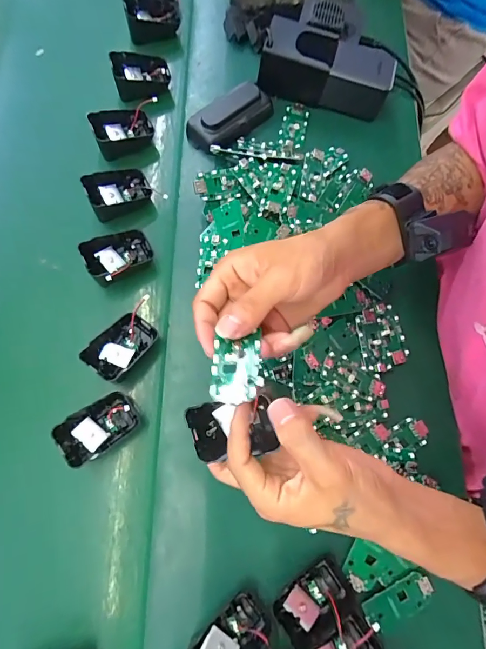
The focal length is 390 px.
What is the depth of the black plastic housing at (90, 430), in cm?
35.4
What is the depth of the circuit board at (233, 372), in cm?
25.3
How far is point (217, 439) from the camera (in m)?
0.273
